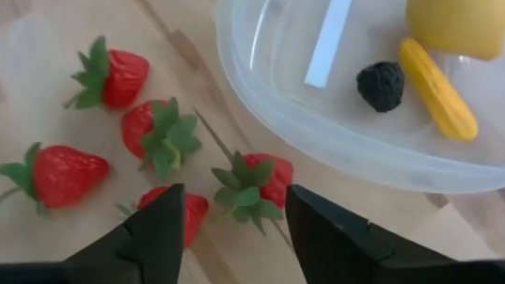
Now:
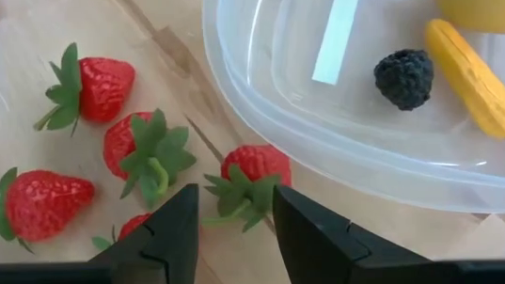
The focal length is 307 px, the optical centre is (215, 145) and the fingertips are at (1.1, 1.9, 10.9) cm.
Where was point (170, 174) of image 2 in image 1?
[181, 154]
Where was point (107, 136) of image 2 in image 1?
[125, 118]
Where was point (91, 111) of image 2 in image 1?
[113, 96]
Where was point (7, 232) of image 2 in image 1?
[35, 196]
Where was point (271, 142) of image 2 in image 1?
[271, 127]
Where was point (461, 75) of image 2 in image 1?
[426, 86]
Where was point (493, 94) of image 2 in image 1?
[452, 104]
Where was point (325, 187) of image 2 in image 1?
[309, 166]
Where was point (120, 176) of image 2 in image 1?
[136, 153]
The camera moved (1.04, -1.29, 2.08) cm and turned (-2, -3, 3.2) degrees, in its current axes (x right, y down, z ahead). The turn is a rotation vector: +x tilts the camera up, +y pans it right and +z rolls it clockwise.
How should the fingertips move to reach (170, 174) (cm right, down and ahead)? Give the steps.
Match in image 1: (181, 154)
Lens distortion: small
Without the rotation = (181, 154) rotated by (2, 3, -3.2) degrees = (197, 145)
Shift in y = 145 − 174 = -29 px
Pixels from centre = 145 − 145 = 0 px
Depth = (focal length × move down − pixels from centre × move ahead) ÷ shift = (307 × (-1.29) − 0 × 2.08) ÷ (-29) = (-396.03 − 0) ÷ (-29) = -396.03 ÷ (-29) = 13.7 cm
Right of the camera = (x − centre x) × depth ÷ focal length = (170 − 215) × 13.7 ÷ 307 = -2.0 cm
Down from the camera = (y − centre y) × depth ÷ focal length = (174 − 145) × 13.7 ÷ 307 = 1.3 cm
From the fingertips = (right, down, depth) − fingertips = (-2.0, 1.3, 13.7) − (1.1, 1.9, 10.9) = (-3.1, -0.6, 2.8) cm
Is that point where the fingertips would close? no
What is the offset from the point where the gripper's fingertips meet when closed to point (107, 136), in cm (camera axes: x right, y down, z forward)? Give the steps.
Match in image 1: (125, 118)
Lens distortion: small
Without the rotation = (125, 118) rotated by (2, 3, -3.2) degrees = (140, 112)
Shift in x = 140 − 107 = 33 px
Pixels from centre = 140 − 215 = -75 px
Depth = (focal length × move right − pixels from centre × move ahead) ÷ shift = (307 × 1.04 − (-75) × 2.08) ÷ 33 = (319.28 − (-156)) ÷ 33 = 475.28 ÷ 33 = 14.4 cm
Right of the camera = (x − centre x) × depth ÷ focal length = (107 − 215) × 14.4 ÷ 307 = -5.1 cm
Down from the camera = (y − centre y) × depth ÷ focal length = (136 − 145) × 14.4 ÷ 307 = -0.4 cm
From the fingertips = (right, down, depth) − fingertips = (-5.1, -0.4, 14.4) − (1.1, 1.9, 10.9) = (-6.2, -2.3, 3.5) cm
Is that point where the fingertips would close? no
